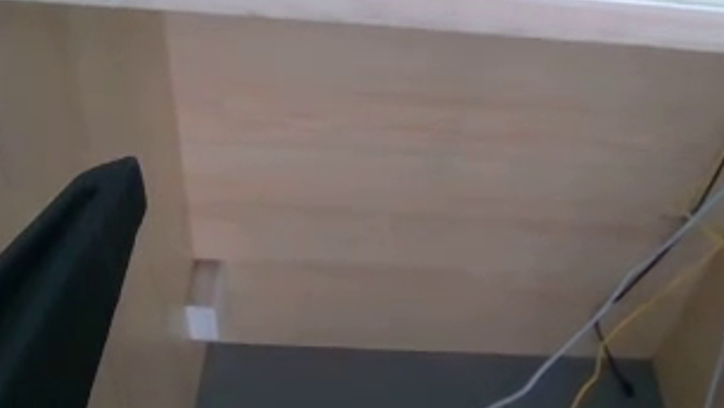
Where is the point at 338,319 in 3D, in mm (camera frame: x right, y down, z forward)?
(-41, 176, 1172)

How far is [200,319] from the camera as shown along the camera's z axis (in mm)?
1053

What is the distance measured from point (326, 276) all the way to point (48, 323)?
3.305 ft

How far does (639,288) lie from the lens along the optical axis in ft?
3.679

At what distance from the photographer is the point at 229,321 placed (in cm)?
117.2

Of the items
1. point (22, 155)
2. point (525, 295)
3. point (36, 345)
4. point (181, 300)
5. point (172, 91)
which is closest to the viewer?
point (36, 345)

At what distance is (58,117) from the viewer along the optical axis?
0.530 metres

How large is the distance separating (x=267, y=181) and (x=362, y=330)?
0.337 metres

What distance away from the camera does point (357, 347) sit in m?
1.218

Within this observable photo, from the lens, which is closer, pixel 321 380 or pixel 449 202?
pixel 449 202

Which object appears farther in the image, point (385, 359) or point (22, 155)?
point (385, 359)

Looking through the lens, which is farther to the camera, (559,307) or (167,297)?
(559,307)

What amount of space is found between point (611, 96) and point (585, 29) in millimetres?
608

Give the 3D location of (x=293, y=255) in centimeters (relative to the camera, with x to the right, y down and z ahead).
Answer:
(-9.9, 7.2, 106.3)

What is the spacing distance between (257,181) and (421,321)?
14.43 inches

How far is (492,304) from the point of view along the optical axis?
1.149m

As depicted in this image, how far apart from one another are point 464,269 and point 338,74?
1.223 ft

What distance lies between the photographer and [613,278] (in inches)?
43.54

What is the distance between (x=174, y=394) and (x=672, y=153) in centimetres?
69.3

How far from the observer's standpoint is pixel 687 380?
1.125 meters

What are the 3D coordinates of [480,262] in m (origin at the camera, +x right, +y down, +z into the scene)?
(0.160, 0.083, 1.079)

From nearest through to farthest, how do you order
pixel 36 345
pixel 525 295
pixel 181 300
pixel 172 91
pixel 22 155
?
pixel 36 345
pixel 22 155
pixel 172 91
pixel 181 300
pixel 525 295

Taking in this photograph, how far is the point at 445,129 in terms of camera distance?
2.990ft
